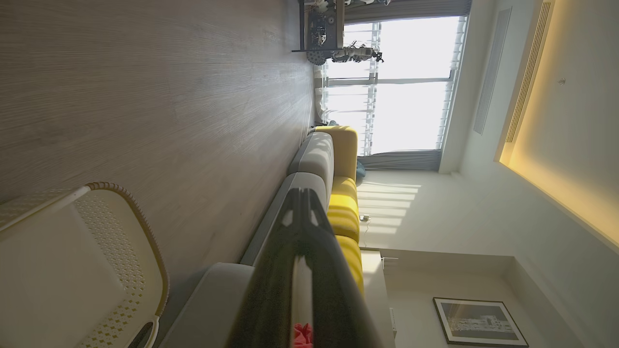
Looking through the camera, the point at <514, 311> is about 6.9 ft away.
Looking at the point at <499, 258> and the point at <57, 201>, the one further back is the point at <499, 258>.
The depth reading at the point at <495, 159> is 10.4 ft.
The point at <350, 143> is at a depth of 10.0 ft.
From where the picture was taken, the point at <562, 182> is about 7.7 ft away.
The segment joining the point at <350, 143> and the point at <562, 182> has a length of 7.5 ft.
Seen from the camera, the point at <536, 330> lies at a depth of 6.3 ft.
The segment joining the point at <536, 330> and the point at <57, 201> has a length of 10.4 ft.
